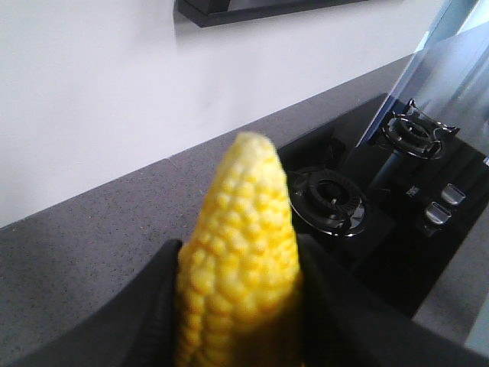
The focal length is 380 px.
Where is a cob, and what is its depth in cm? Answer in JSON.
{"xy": [241, 259], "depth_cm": 9.2}
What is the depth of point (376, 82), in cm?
124.5
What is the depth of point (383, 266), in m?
0.691
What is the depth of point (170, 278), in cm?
9.4
